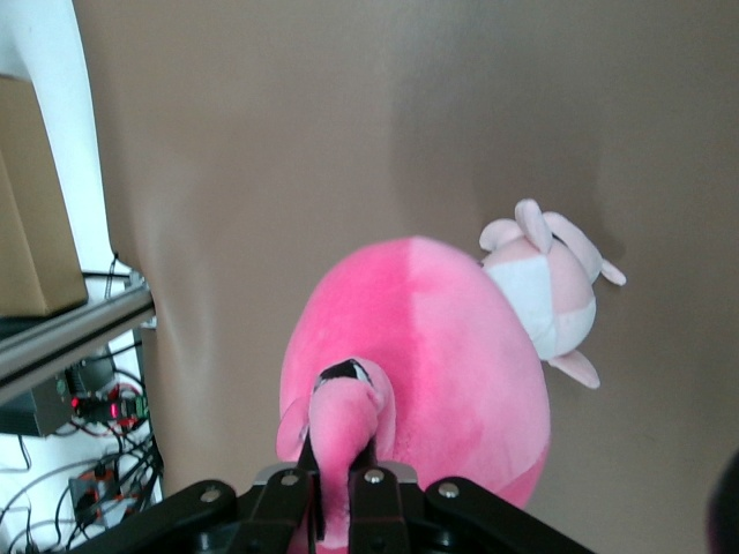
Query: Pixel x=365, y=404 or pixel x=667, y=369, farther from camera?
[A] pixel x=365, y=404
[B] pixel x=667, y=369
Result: B
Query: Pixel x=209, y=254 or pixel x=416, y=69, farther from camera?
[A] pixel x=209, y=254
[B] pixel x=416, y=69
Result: A
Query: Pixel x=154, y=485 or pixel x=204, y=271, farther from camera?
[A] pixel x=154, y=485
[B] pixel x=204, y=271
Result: A
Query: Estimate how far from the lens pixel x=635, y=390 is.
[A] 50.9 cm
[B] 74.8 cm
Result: A
